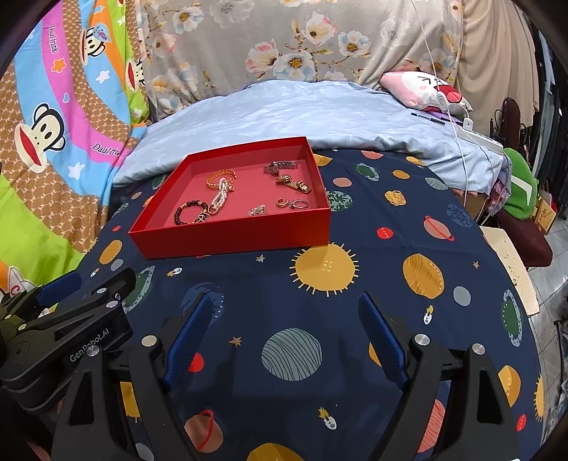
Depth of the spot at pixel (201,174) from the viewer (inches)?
16.5 in

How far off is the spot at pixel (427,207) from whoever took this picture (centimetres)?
27.6 cm

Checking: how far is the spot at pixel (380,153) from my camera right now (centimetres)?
41.2 cm

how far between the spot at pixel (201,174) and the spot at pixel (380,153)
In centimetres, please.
37.8 cm

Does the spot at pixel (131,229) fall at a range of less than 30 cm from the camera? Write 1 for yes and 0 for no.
1

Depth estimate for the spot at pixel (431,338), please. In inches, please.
5.9 in

